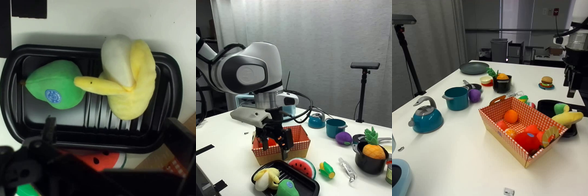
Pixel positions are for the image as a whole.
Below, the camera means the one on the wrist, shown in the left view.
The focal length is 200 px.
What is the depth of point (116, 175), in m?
0.091
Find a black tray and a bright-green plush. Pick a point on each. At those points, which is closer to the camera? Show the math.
Black tray: at (67, 121), depth ~ 32.5 cm
Bright-green plush: at (58, 84), depth ~ 24.6 cm
Depths: 24.6 < 32.5
Closer: bright-green plush
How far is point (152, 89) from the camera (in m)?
0.237
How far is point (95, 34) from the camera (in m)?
0.286
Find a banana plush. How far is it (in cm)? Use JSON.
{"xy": [131, 106], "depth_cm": 24.1}
